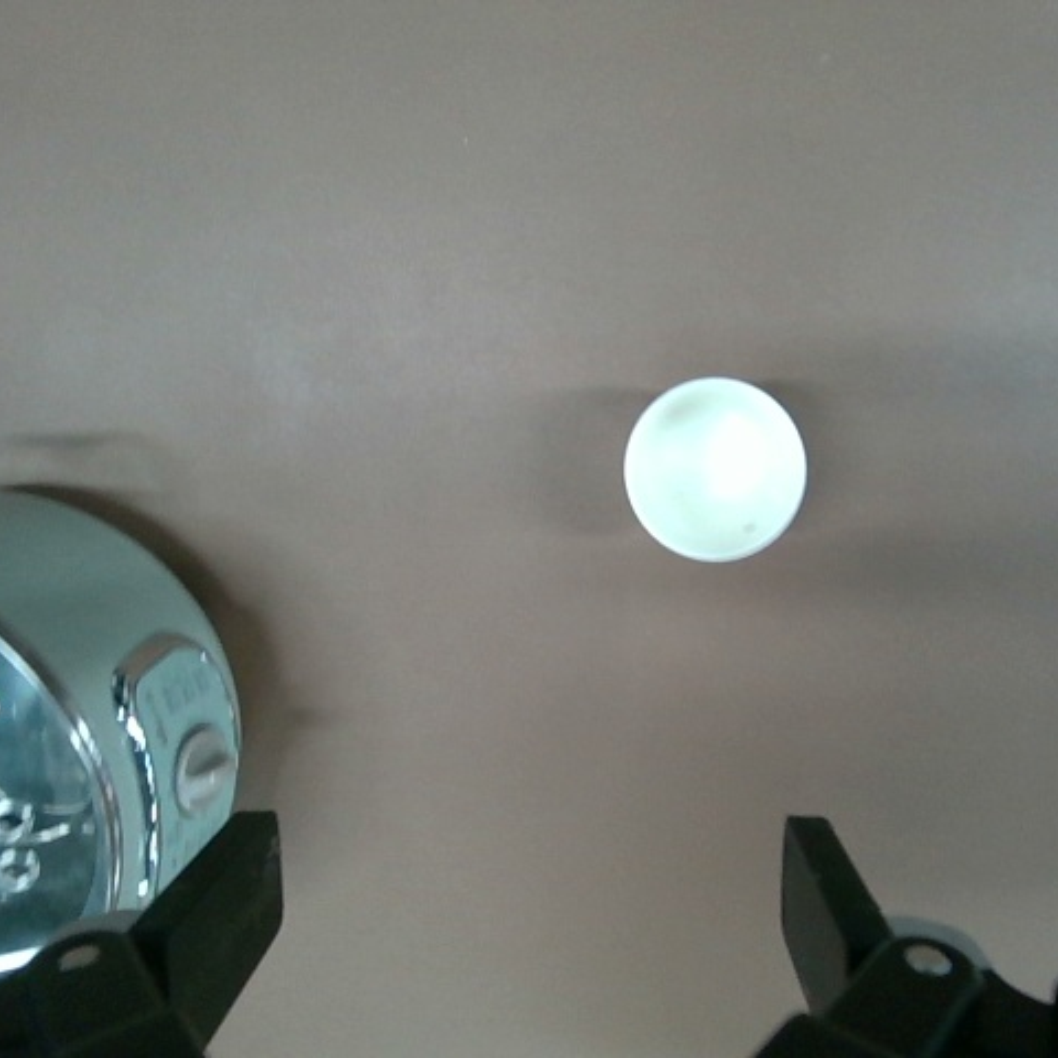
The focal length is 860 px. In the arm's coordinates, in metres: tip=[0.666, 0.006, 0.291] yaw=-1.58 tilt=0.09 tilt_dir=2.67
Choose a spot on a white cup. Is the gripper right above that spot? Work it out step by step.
White cup: at (717, 463)
Going straight down, the gripper lands at: (587, 561)
Error right in the picture: about 0.061 m
Error up in the picture: about 0.056 m
Picture right, in the arm's axes = (cos(yaw), sin(yaw)) = (cos(-1.58), sin(-1.58)) = (-0.009, -1.000)
Picture up, in the arm's axes = (-sin(yaw), cos(yaw)) = (1.000, -0.009)
Move = error right * picture right + error up * picture up = 0.061 * (-0.009, -1.000) + 0.056 * (1.000, -0.009) = (0.055, -0.062) m
Goal = tip + move = (0.666, 0.006) + (0.055, -0.062) = (0.721, -0.056) m
Distance to move = sqrt(0.055^2 + (-0.062)^2) = 0.083 m
Lined up (within 0.02 m)? 0.083 >= 0.02, so no
